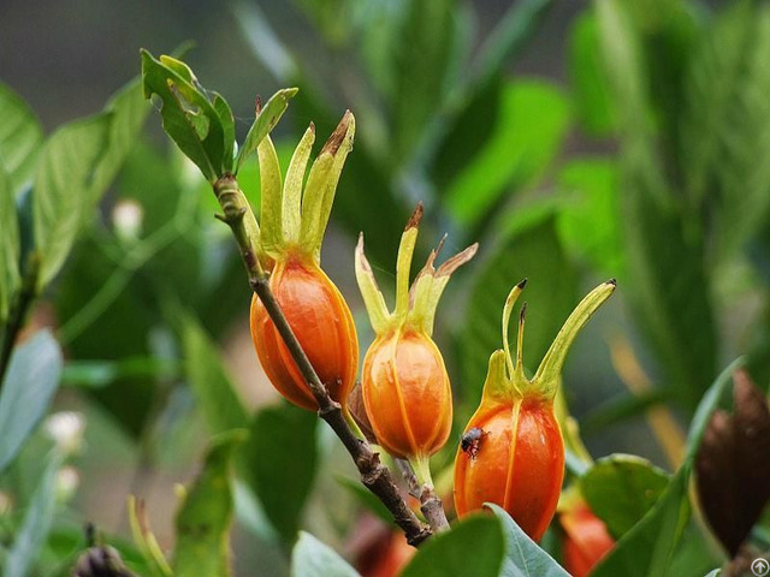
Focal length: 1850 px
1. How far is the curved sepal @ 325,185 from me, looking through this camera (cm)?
34.0 centimeters
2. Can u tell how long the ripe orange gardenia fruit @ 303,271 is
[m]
0.053 meters
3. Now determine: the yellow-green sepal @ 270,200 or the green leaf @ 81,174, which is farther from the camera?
The green leaf
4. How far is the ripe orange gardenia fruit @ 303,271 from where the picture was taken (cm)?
34.6 centimeters
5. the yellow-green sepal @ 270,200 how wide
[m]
0.004 meters
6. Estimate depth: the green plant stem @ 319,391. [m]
0.333 meters
